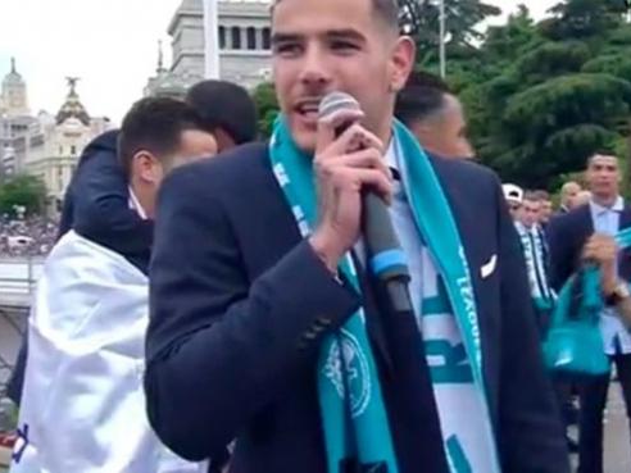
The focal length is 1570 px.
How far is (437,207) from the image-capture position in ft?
8.06

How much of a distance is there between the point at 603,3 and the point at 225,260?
125 ft

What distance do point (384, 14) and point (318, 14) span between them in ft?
0.43

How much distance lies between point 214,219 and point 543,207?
8.94 metres

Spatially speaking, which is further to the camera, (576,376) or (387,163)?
(576,376)

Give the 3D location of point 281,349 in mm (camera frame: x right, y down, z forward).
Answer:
(-47, 156, 2171)

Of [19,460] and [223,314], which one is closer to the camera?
[223,314]

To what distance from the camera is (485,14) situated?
58.4 meters

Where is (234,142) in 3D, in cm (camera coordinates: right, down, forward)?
(-24, -27, 455)

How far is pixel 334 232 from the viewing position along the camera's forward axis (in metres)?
2.20

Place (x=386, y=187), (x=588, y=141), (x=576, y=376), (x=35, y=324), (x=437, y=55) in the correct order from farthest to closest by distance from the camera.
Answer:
(x=437, y=55) → (x=588, y=141) → (x=576, y=376) → (x=35, y=324) → (x=386, y=187)

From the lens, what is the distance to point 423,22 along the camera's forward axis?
58.9 m

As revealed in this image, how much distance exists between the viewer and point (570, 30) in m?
39.7

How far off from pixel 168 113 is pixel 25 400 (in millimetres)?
822

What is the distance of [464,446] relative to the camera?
243cm

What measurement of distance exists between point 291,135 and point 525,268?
1.68 ft

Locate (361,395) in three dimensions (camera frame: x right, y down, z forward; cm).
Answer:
(7, 23, 225)

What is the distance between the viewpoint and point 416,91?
4729 mm

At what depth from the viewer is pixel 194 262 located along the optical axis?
90.8 inches

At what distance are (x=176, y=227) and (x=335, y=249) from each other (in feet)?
0.90

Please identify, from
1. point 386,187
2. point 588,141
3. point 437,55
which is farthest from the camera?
point 437,55

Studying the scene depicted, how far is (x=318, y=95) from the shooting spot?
2307 mm
